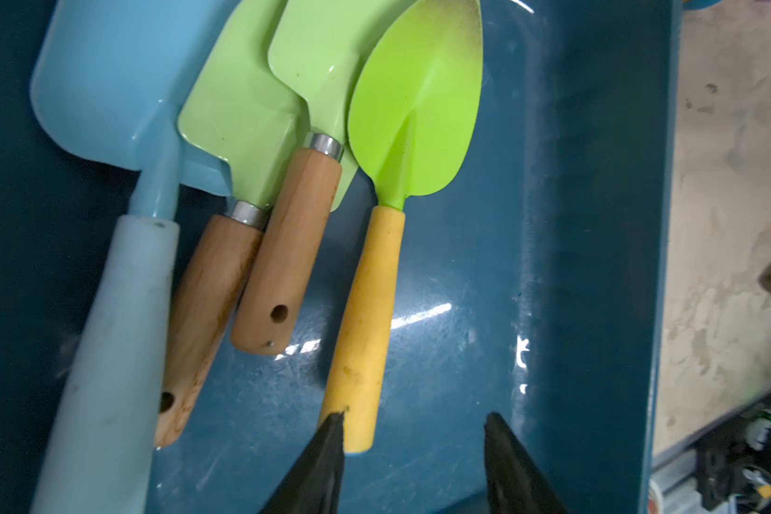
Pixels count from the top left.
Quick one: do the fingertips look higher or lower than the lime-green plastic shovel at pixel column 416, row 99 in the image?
Lower
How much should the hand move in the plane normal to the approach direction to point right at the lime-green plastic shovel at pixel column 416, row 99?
2 mm to the left; 70 mm up
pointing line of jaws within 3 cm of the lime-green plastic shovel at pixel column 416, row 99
Nope
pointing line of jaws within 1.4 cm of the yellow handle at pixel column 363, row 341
Nope
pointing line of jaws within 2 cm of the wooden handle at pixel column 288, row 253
Nope
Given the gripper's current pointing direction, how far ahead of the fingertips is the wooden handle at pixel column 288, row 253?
45 mm
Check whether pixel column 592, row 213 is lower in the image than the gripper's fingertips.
Nope
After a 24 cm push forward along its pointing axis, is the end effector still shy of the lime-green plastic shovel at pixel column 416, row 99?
Nope
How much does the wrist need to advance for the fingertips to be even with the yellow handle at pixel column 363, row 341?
41 mm
